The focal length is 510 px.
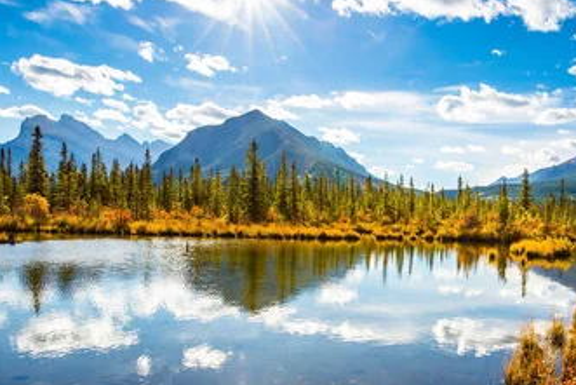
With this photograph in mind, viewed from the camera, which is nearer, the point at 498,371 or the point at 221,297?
the point at 498,371

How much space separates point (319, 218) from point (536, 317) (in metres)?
60.5

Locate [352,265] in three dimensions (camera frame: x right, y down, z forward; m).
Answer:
(4.32, 4.90, 32.94)

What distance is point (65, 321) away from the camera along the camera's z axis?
1607 centimetres

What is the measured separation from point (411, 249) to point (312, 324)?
3284 centimetres

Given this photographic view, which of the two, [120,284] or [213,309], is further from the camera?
[120,284]

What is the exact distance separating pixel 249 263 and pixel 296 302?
1157cm

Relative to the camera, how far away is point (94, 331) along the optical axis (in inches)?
586

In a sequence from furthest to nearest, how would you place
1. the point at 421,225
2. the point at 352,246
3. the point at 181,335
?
the point at 421,225 > the point at 352,246 > the point at 181,335

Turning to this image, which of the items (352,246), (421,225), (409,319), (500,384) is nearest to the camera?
(500,384)

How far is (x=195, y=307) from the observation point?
18468 mm

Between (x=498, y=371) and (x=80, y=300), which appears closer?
(x=498, y=371)

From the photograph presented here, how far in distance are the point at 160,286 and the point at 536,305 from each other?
16114mm

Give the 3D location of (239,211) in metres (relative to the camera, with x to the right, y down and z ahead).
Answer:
(-7.00, 3.19, 77.89)

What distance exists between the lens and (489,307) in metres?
19.7

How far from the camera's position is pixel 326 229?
60302 millimetres

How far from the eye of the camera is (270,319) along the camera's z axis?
16.8 m

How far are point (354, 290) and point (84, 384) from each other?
1471 cm

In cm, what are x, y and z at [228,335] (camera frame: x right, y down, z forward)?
(-169, 420, 1476)

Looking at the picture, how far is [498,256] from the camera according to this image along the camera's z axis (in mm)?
40758

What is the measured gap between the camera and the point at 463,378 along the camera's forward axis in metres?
11.0

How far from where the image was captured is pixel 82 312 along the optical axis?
1727cm

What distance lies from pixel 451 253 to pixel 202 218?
3783 cm
